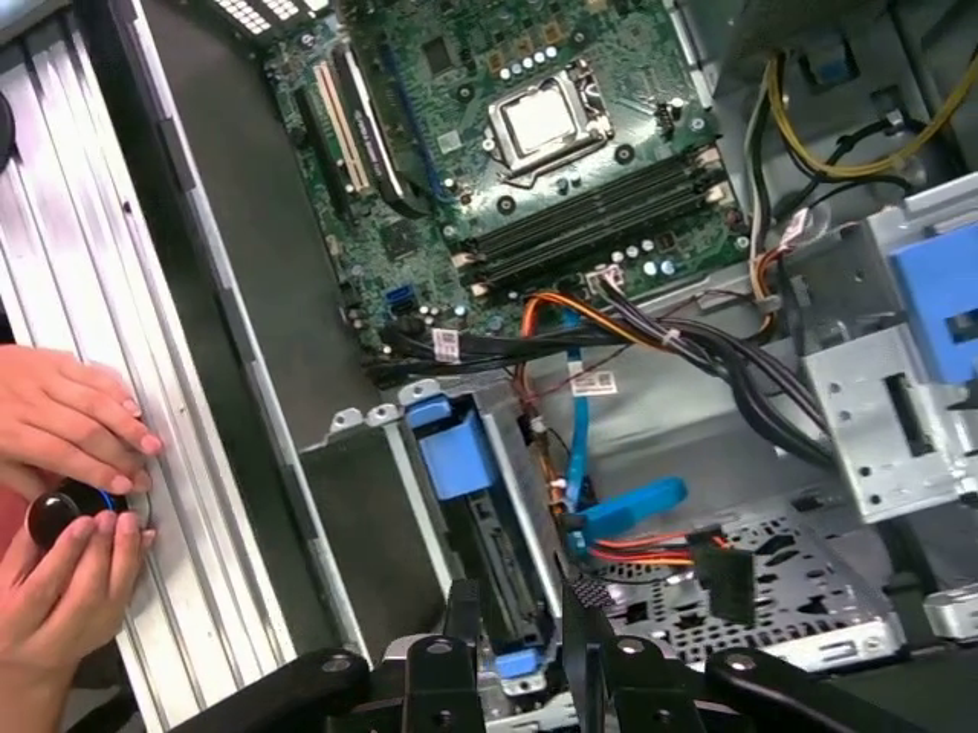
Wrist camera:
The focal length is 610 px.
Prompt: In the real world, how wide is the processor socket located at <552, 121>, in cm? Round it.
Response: Measured across, the processor socket located at <552, 121> comes to 7 cm.

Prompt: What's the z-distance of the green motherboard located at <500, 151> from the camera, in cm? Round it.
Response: The camera's distance to the green motherboard located at <500, 151> comes out to 37 cm.

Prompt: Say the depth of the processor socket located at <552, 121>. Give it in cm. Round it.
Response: In this image, the depth of the processor socket located at <552, 121> is roughly 36 cm.

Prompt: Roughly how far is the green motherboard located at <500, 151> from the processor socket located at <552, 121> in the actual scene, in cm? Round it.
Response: The vector from the green motherboard located at <500, 151> to the processor socket located at <552, 121> has a length of 4 cm.

